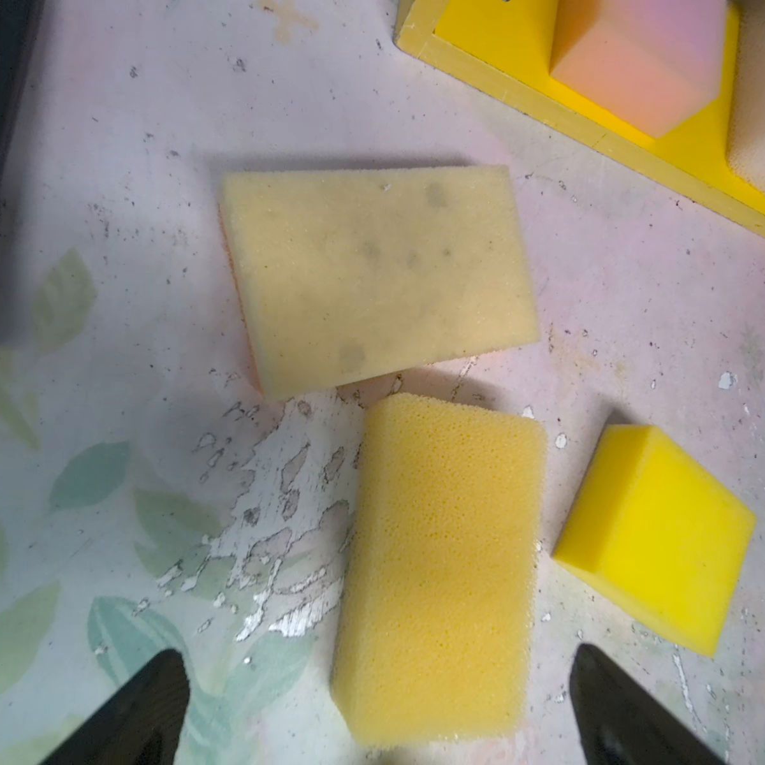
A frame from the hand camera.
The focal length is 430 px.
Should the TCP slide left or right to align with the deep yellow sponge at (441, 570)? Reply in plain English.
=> The deep yellow sponge at (441, 570) is positioned to the gripper's right.
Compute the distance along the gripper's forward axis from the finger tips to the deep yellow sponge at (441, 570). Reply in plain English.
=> The remaining forward travel before the fingers are even with the deep yellow sponge at (441, 570) is 0.053 metres.
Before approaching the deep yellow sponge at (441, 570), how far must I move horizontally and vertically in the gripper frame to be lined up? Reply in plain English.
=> Aligning the claw with the deep yellow sponge at (441, 570) in the end effector's frame takes 0.025 metres right and 0.026 metres down.
